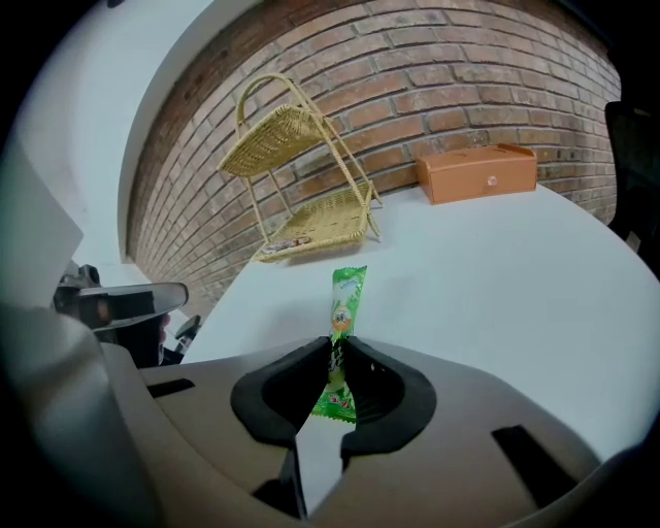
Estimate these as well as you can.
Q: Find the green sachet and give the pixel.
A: [348, 298]
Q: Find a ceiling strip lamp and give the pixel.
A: ceiling strip lamp not found
